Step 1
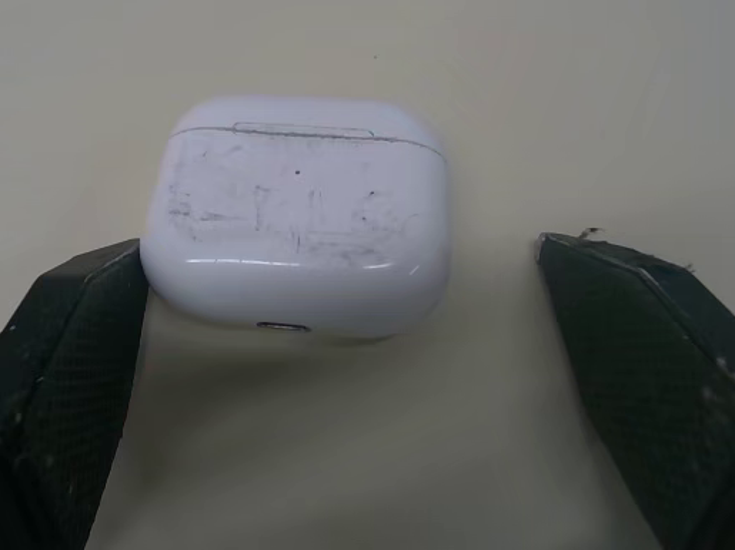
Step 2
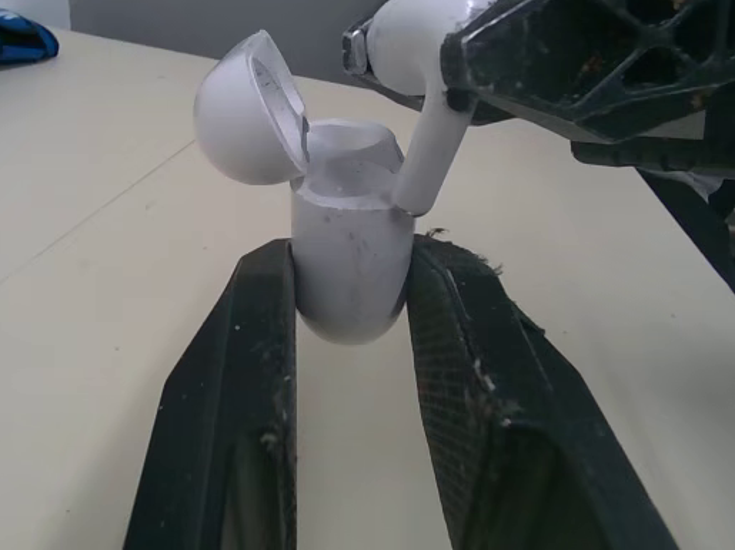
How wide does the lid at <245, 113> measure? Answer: It's about 0.7 inches across.
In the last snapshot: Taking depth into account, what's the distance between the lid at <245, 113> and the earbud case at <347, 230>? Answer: 0.9 inches or so.
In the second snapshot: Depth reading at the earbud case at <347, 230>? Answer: That's 3.2 inches.
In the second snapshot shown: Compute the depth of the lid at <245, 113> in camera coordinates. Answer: I'd say 3.0 inches.
